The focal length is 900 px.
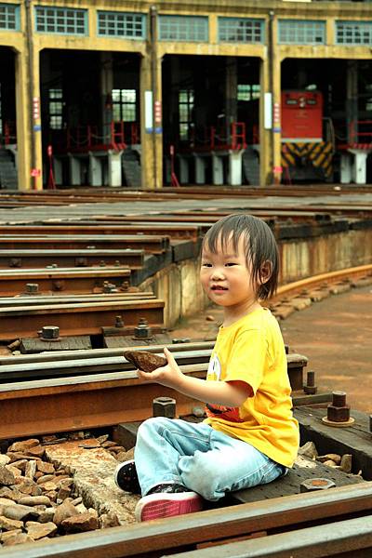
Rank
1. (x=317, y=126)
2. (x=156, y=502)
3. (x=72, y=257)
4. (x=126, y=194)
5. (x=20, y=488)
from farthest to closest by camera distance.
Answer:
(x=317, y=126) > (x=126, y=194) > (x=72, y=257) > (x=20, y=488) > (x=156, y=502)

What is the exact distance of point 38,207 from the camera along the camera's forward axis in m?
17.5

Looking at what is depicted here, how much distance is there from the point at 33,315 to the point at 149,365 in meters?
3.21

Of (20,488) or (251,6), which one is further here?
(251,6)

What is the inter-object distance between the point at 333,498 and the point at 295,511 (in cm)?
16

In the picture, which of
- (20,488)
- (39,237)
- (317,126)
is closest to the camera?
(20,488)

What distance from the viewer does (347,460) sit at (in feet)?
11.8

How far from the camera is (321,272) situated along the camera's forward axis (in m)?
13.2

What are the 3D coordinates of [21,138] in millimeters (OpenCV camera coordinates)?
(-5920, -5082, 32594)

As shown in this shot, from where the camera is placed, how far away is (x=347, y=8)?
36719mm

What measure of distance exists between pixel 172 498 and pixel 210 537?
409 millimetres

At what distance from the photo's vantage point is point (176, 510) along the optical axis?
117 inches

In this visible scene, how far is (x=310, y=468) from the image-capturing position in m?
3.42

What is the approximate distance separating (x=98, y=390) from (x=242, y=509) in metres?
1.58

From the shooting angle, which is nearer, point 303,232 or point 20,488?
point 20,488

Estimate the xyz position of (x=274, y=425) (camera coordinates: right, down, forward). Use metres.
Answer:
(0.31, 0.51, 3.12)

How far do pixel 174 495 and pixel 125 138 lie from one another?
39.3 metres

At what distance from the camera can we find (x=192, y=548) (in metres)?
2.55

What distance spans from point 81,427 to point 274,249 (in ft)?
5.04

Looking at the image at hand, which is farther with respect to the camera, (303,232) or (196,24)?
(196,24)

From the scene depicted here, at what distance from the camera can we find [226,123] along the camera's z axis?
3928 centimetres

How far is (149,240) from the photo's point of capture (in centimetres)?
943

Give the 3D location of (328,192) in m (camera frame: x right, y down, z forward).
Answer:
(3.81, -2.29, 24.09)
